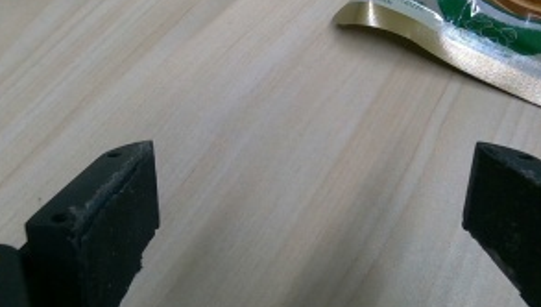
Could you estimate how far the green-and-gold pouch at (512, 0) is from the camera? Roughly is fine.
155 millimeters

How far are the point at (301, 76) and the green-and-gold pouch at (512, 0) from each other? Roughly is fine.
90 millimeters

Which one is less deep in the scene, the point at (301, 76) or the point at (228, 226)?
the point at (228, 226)

